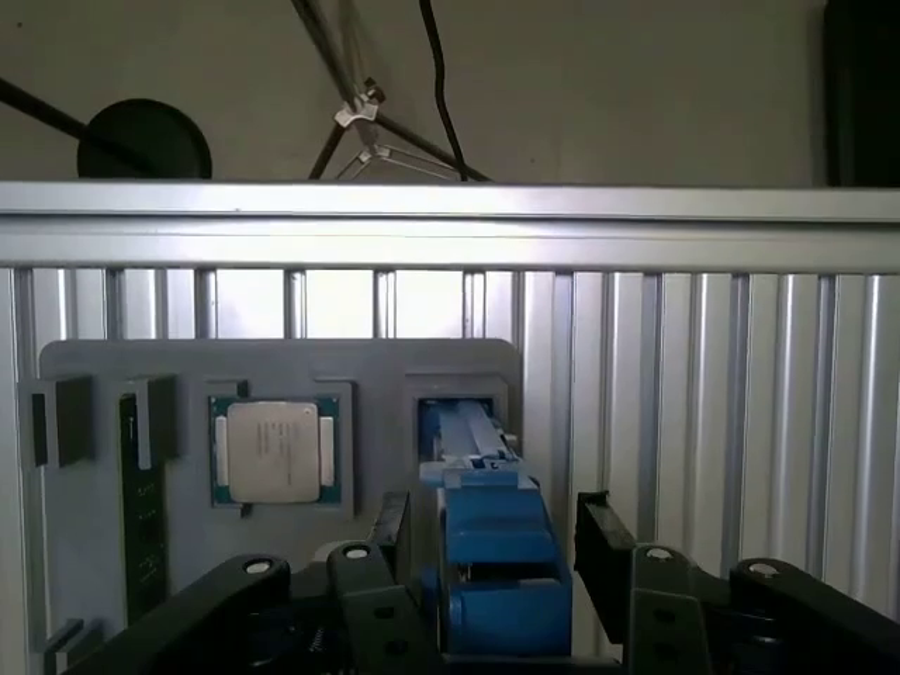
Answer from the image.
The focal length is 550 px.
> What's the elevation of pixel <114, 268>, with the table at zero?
0 millimeters
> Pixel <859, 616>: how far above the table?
166 millimeters
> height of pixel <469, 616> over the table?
153 millimeters
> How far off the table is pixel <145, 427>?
31 millimeters
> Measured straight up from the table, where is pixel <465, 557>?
144 millimeters
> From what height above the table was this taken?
247 millimeters
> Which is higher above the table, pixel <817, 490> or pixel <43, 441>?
Pixel <43, 441>
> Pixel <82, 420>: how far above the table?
17 millimeters
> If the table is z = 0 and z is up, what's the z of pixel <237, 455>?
22 millimeters
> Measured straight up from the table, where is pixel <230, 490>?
20 millimeters
